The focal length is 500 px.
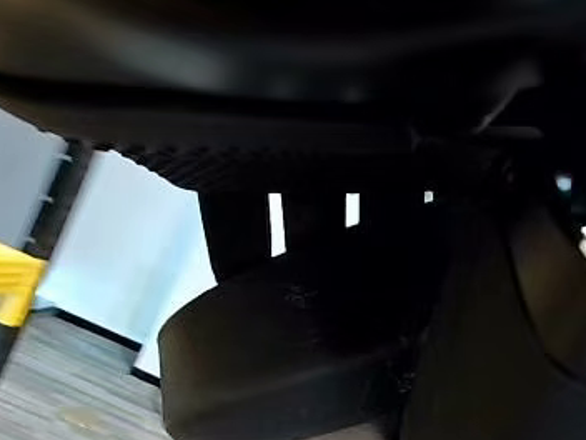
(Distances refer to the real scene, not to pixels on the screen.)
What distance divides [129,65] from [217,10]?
0.041ft

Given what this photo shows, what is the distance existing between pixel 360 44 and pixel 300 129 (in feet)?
0.042

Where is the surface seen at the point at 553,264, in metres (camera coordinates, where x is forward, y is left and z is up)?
(0.060, -0.032, -0.005)

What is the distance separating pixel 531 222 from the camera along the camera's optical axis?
0.062 meters

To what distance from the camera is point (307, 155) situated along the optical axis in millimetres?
77

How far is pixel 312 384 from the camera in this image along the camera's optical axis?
9.5cm

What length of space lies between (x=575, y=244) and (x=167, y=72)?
0.051 metres

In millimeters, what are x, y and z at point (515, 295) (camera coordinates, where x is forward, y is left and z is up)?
(65, -30, -10)

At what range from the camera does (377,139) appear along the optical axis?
2.49 inches

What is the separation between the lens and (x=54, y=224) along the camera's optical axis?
0.696m

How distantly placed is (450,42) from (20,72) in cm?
4.8

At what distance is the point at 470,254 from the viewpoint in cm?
7.5

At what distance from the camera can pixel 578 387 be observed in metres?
0.058

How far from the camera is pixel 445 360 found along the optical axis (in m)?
0.077

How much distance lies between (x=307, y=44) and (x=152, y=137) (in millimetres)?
24

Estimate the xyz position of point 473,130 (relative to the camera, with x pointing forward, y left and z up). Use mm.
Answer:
(65, -23, 11)

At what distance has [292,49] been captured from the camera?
0.057 m

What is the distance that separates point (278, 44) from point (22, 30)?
0.027 metres
